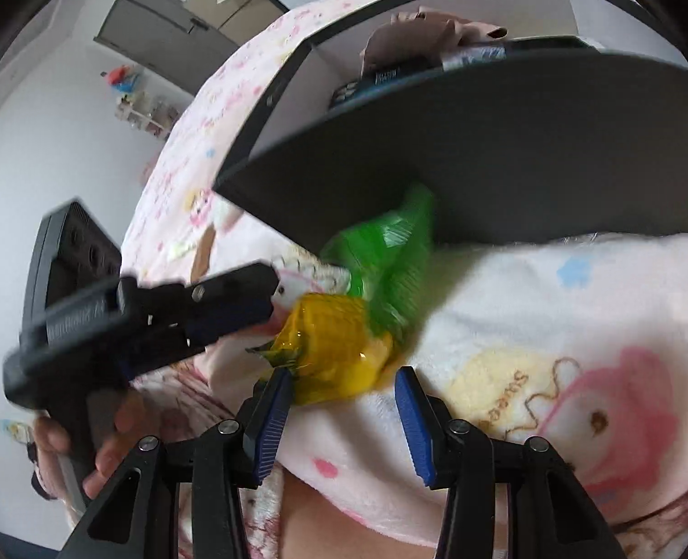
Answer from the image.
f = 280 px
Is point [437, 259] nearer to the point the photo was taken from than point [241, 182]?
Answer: No.
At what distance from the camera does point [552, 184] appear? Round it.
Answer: The z-distance from the camera to point [552, 184] is 0.09 m.
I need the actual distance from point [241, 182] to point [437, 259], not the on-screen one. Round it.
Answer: Measured point to point, point [241, 182] and point [437, 259] are 0.11 m apart.
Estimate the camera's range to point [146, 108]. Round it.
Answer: The estimated depth of point [146, 108] from the camera is 1.64 m.
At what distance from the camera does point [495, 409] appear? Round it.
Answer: The picture puts point [495, 409] at a depth of 0.09 m.
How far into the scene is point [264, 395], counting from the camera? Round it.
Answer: The depth at point [264, 395] is 0.10 m.
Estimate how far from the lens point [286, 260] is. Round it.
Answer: The estimated depth of point [286, 260] from the camera is 0.22 m.
